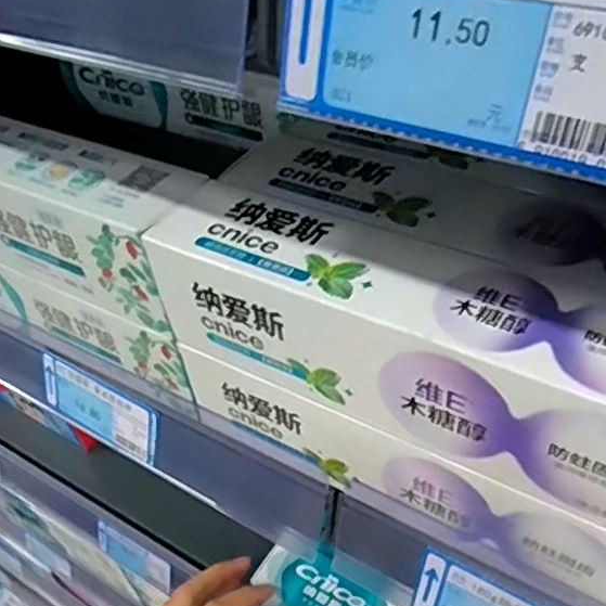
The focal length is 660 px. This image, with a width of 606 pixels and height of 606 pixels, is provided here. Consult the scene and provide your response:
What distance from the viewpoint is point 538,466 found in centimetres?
20.0

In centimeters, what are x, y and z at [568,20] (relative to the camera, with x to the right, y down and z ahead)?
(4.5, -4.8, 11.7)

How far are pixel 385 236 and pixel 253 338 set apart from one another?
0.061 m

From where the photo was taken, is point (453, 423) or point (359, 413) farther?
point (359, 413)

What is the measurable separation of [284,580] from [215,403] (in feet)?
0.657

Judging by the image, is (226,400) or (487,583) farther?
(226,400)

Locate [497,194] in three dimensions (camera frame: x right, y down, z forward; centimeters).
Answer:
(7.2, -4.0, 24.8)

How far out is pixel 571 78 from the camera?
4.69 inches

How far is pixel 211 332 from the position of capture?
10.29 inches

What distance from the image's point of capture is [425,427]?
0.220 m

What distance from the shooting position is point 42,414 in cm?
64.0

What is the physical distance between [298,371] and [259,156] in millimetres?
93

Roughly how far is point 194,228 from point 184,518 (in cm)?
62.7

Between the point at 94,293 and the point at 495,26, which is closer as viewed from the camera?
the point at 495,26

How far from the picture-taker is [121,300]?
0.950 ft

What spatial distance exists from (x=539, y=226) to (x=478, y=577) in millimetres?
139

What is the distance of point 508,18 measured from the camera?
0.123 meters

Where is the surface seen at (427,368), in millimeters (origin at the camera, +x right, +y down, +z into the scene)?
(38, 20, 202)

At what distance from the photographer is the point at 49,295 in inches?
13.08

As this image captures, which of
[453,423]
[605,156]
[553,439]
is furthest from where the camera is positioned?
[453,423]

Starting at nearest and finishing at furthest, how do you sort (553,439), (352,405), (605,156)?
1. (605,156)
2. (553,439)
3. (352,405)

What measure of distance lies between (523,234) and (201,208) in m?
0.117

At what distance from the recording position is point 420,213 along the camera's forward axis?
241 mm
